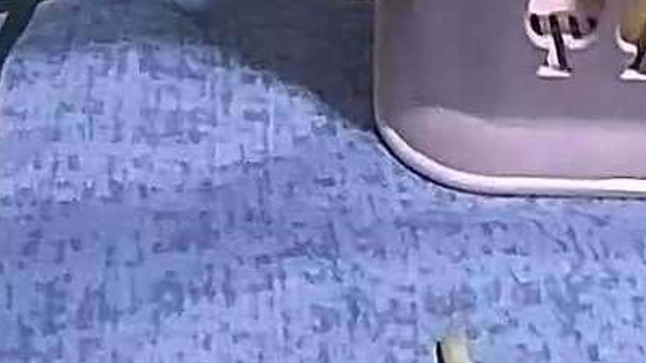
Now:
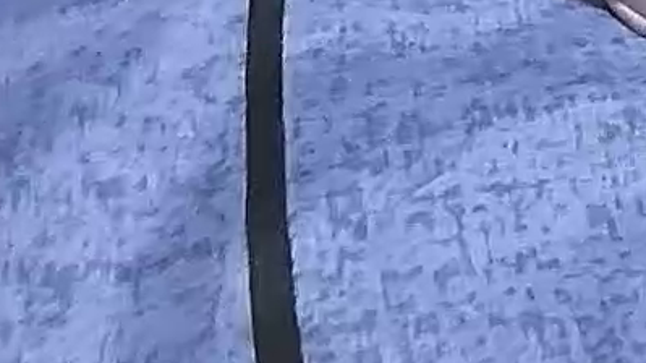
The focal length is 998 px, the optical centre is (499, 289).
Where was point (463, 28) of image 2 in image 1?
[195, 162]
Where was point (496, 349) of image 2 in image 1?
out of view
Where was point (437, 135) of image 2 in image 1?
[120, 320]
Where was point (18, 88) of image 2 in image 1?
out of view
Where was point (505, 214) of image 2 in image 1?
out of view
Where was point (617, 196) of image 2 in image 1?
out of view
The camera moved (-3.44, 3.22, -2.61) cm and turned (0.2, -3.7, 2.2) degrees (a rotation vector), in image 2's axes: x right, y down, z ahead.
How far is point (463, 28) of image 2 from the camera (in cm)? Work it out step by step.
Match in image 1: (195, 162)
Lens distortion: too large to triangulate
Depth by eye ≈ 18.7 cm
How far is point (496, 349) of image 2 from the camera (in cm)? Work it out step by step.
Match in image 1: out of view, so can't triangulate
Depth by eye ≈ 14.6 cm
